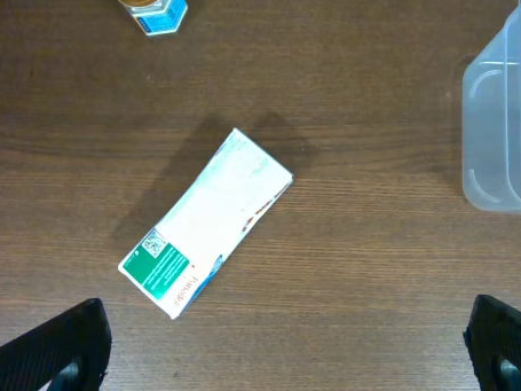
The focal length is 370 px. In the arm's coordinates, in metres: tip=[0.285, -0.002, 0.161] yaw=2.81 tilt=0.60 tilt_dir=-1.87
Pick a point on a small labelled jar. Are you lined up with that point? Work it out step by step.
Small labelled jar: at (151, 0)
Going straight down, the gripper lands at: (295, 268)
Offset right in the image ≈ -0.098 m
Offset up in the image ≈ 0.180 m
Image right, in the arm's axes = (cos(yaw), sin(yaw)) = (cos(2.81), sin(2.81)) = (-0.946, 0.326)
Image up, in the arm's axes = (-sin(yaw), cos(yaw)) = (-0.326, -0.946)
Move = offset right × image right + offset up × image up = -0.098 × (-0.946, 0.326) + 0.180 × (-0.326, -0.946) = (0.034, -0.202) m
Goal = tip + move = (0.285, -0.002) + (0.034, -0.202) = (0.319, -0.204) m
Distance to move = √(0.034² + (-0.202)²) = 0.205 m
Lined up (within 0.02 m)? 0.205 ≥ 0.02, so no
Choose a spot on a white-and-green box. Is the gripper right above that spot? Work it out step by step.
White-and-green box: at (174, 260)
Going straight down, the gripper lands at: (295, 268)
Offset right in the image ≈ -0.075 m
Offset up in the image ≈ 0.006 m
Image right, in the arm's axes = (cos(yaw), sin(yaw)) = (cos(2.81), sin(2.81)) = (-0.946, 0.326)
Image up, in the arm's axes = (-sin(yaw), cos(yaw)) = (-0.326, -0.946)
Move = offset right × image right + offset up × image up = -0.075 × (-0.946, 0.326) + 0.006 × (-0.326, -0.946) = (0.069, -0.030) m
Goal = tip + move = (0.285, -0.002) + (0.069, -0.030) = (0.354, -0.032) m
Distance to move = √(0.069² + (-0.030)²) = 0.075 m
Lined up (within 0.02 m)? 0.075 ≥ 0.02, so no
